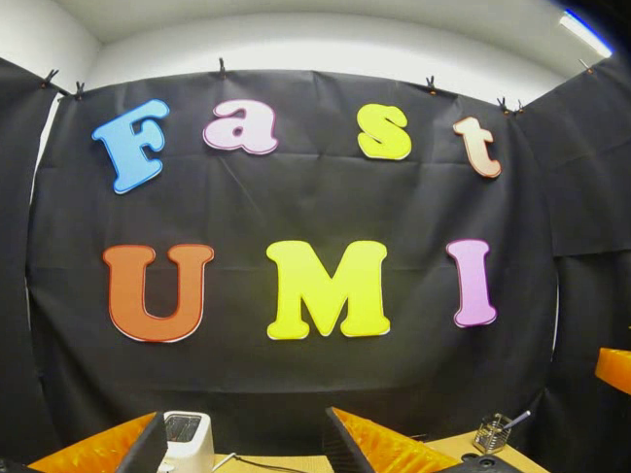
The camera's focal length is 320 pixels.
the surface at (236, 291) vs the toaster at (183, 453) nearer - The toaster at (183, 453).
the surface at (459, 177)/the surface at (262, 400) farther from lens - The surface at (459, 177).
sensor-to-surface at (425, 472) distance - 0.07m.
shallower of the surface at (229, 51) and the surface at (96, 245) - The surface at (96, 245).
